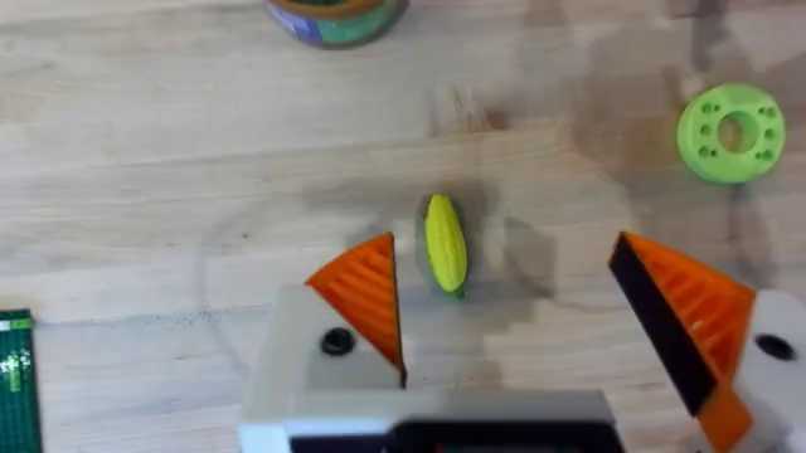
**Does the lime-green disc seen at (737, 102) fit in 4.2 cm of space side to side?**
no

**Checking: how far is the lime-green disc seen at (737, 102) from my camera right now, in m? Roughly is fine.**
0.40

